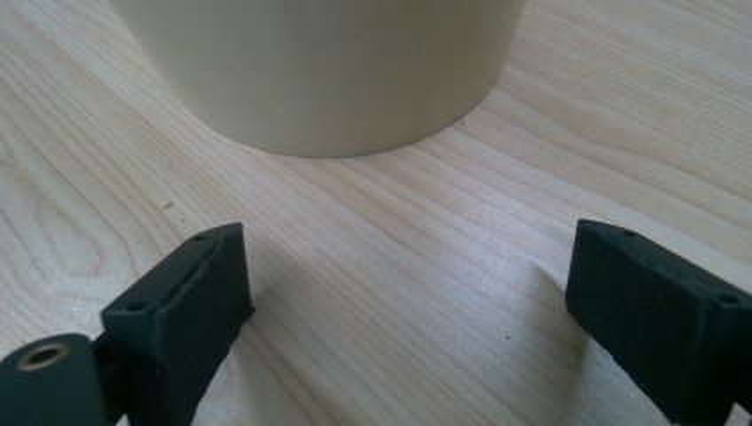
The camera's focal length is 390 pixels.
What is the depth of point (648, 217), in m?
0.111
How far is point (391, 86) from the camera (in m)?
0.100
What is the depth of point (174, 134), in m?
0.126
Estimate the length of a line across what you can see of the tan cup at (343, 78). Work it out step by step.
Actual size ≈ 10.4 cm
Edge pixels: (165, 78), (495, 78)
Apparent size = 495 - 165 = 330 px
